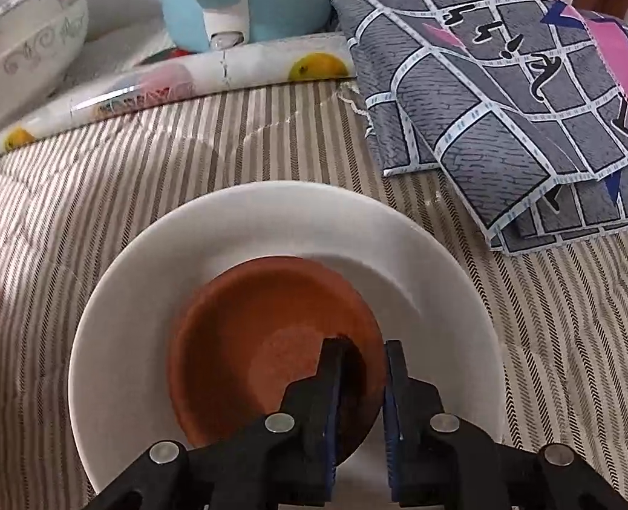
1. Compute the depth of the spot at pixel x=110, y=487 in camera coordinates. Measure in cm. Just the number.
5.6
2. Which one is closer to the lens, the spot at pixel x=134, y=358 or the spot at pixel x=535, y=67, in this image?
spot at pixel x=134, y=358
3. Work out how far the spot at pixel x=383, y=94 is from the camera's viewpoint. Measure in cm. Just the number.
18.4
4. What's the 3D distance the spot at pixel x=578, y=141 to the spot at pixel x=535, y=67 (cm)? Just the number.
5.4
